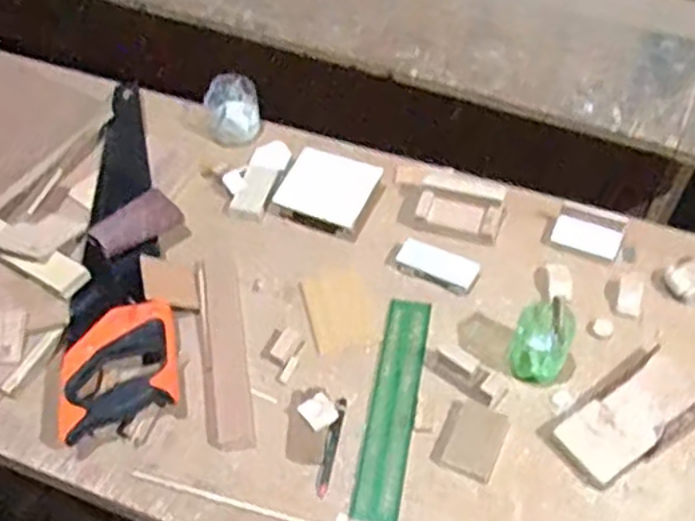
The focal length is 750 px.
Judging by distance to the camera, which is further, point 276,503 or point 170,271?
point 170,271

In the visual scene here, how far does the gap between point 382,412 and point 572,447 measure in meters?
0.187

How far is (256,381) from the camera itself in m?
0.768

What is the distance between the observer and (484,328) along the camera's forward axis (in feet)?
2.650

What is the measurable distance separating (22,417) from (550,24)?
0.828 m

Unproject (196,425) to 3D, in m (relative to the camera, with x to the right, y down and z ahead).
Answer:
(-0.151, 0.166, 0.739)

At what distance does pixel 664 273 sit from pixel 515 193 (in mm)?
188

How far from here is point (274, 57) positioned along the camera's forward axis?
1.083 meters

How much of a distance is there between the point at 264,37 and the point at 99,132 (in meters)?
0.278

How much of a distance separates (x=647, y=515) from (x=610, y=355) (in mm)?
170

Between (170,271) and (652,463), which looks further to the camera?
(170,271)

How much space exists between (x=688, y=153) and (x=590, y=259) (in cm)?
21.4

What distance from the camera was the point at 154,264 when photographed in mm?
832

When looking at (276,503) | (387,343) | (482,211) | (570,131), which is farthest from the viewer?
(570,131)

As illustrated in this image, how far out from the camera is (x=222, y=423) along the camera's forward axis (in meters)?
0.740

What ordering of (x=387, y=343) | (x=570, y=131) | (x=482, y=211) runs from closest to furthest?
(x=387, y=343) < (x=482, y=211) < (x=570, y=131)

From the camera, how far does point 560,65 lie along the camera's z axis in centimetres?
103.2

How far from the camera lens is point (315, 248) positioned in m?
0.884

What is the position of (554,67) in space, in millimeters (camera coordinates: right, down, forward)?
(278, -258, 1034)

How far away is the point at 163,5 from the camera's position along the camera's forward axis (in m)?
1.127

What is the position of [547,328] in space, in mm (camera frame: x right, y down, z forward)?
(202, 69, 752)

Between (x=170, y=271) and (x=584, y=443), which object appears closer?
(x=584, y=443)

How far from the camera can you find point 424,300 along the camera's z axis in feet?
2.710
